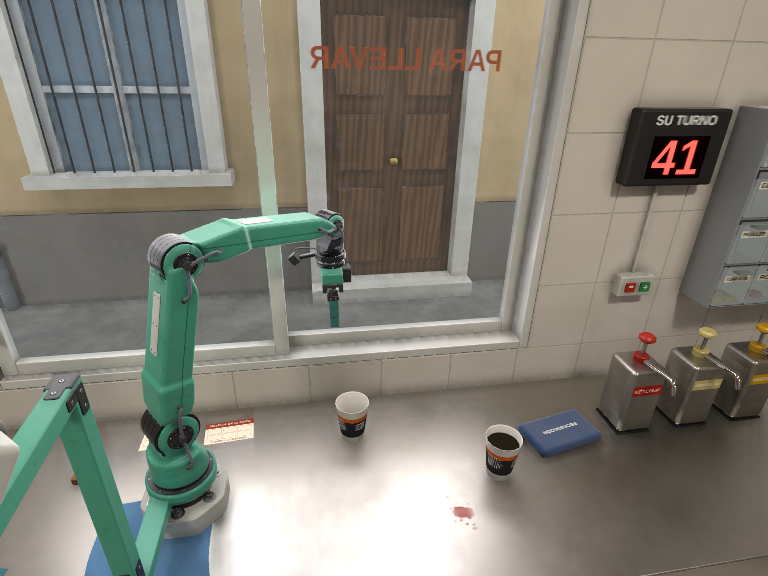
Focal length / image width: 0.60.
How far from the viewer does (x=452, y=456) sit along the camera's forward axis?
1157 millimetres

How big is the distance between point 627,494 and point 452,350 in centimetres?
53.2

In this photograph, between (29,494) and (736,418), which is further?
(736,418)

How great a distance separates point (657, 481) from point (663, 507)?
75 mm

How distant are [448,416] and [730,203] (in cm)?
90.0

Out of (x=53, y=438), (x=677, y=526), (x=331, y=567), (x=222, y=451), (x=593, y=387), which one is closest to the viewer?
(x=53, y=438)

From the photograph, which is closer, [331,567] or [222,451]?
[331,567]

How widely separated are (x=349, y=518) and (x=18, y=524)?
2.223ft

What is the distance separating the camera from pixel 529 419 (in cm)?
128.0

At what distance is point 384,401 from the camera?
133.5 centimetres

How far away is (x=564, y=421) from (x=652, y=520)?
29.1cm

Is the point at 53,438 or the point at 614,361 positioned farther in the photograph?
the point at 614,361

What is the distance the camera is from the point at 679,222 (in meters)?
1.272

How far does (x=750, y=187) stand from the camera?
1.133 metres

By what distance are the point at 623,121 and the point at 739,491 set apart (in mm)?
894

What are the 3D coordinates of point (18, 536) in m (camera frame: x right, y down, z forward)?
(-0.731, 0.497, 0.946)

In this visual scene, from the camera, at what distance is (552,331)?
4.478 ft

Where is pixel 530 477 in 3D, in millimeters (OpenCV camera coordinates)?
(342, 442, 1104)

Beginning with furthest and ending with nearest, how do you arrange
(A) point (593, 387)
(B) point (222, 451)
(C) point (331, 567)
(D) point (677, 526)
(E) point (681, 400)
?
(A) point (593, 387), (E) point (681, 400), (B) point (222, 451), (D) point (677, 526), (C) point (331, 567)

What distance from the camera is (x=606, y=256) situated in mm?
1281

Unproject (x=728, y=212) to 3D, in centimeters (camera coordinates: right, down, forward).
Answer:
(87.2, -19.1, 119.6)

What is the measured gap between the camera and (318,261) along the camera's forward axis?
1071 millimetres

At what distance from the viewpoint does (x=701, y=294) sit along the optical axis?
1293 millimetres
